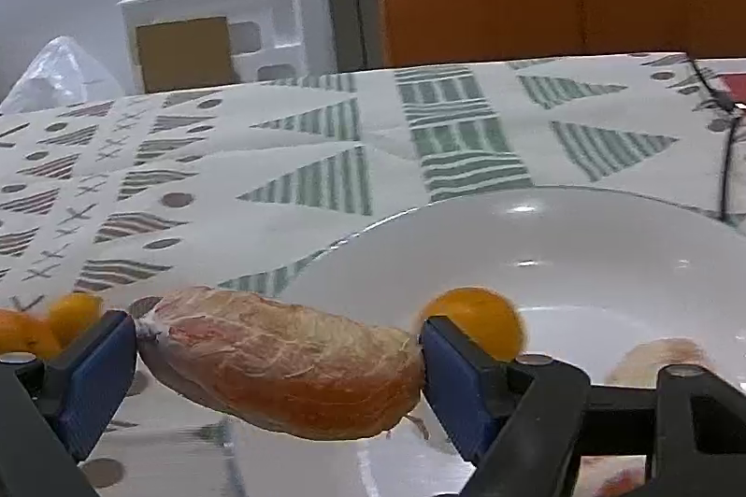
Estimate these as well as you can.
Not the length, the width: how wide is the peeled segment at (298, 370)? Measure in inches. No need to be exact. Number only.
1

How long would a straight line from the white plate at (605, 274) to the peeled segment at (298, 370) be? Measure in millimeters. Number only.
189

